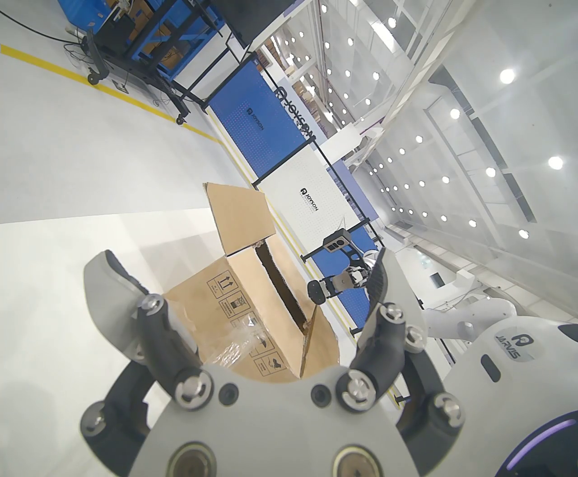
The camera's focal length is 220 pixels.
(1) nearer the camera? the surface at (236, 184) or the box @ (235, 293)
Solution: box @ (235, 293)
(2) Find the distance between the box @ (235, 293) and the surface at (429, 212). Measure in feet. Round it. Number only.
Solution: 27
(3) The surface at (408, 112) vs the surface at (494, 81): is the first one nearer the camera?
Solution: No
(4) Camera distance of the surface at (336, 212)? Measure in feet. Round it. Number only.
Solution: 10
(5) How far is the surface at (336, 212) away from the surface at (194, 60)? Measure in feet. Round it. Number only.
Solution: 9
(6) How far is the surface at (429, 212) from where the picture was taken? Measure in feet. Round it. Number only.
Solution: 22
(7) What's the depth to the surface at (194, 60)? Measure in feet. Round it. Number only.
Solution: 8
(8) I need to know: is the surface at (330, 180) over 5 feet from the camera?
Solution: Yes
